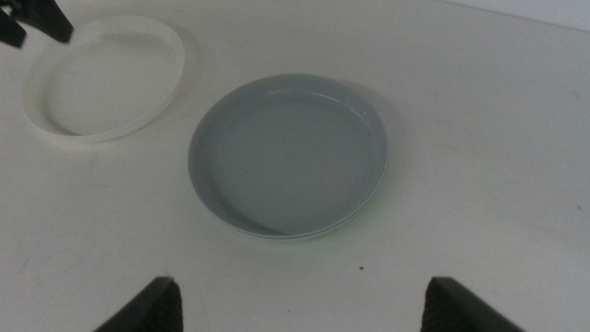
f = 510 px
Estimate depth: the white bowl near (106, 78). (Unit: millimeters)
589
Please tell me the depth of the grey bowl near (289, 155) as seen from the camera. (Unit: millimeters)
488
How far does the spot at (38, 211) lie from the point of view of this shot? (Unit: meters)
0.493
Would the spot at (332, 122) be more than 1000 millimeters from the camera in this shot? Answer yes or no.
no
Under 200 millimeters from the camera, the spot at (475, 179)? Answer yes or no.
no
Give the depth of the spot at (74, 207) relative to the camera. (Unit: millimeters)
491
